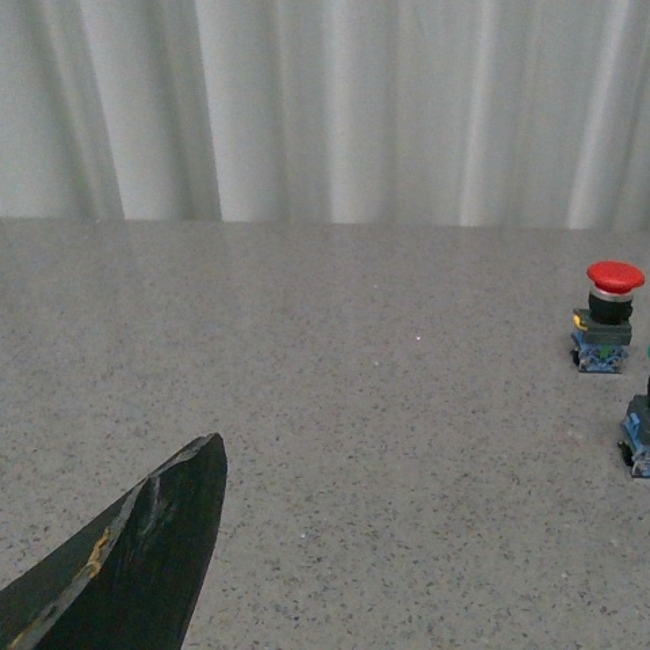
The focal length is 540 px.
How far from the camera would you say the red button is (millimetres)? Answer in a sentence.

The distance between the lens and the red button is 361 mm.

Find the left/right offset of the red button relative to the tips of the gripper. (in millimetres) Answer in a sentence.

To line the gripper up with the red button, it needs to move 139 mm to the right.

